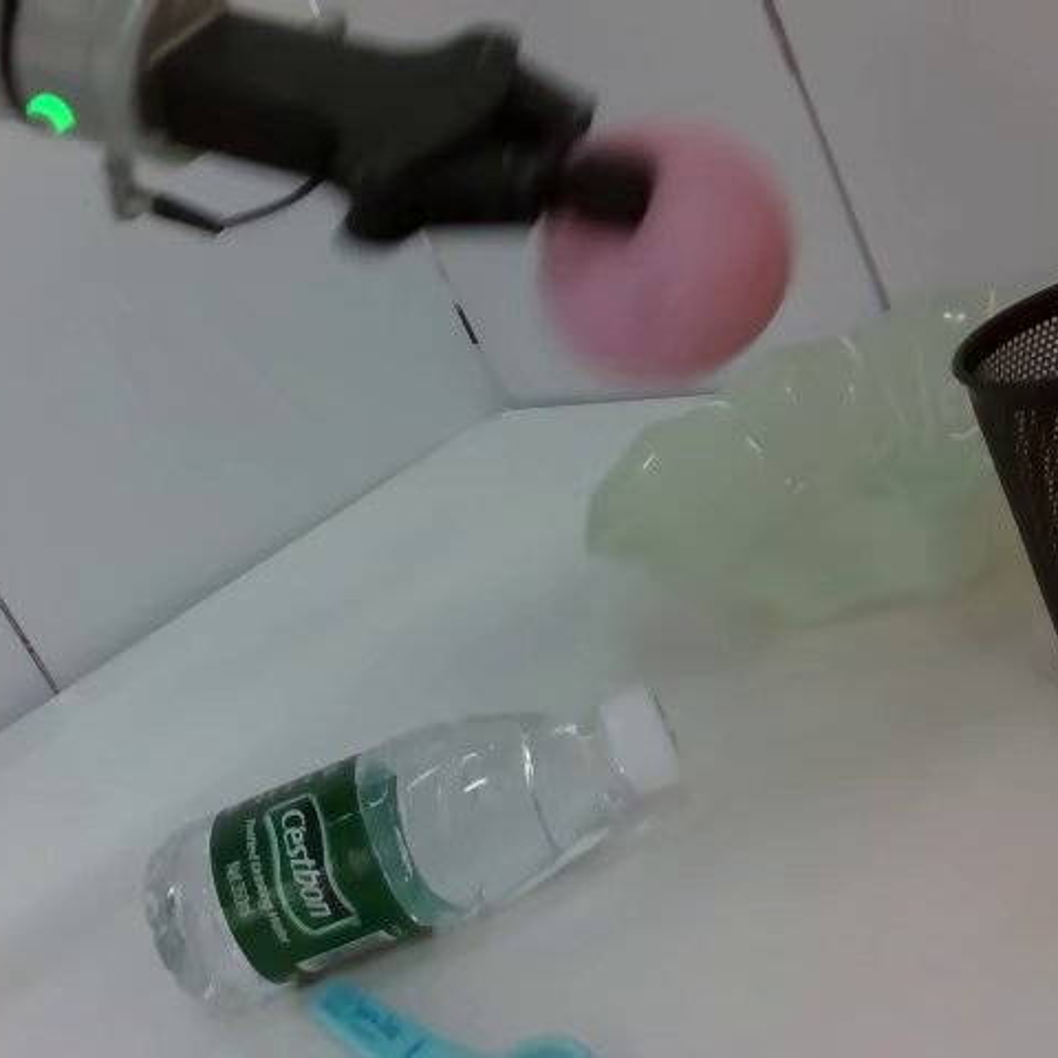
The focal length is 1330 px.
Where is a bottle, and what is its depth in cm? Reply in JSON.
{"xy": [422, 832], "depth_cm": 40.6}
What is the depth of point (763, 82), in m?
0.654
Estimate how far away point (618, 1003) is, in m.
0.365
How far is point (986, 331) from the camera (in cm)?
38.7
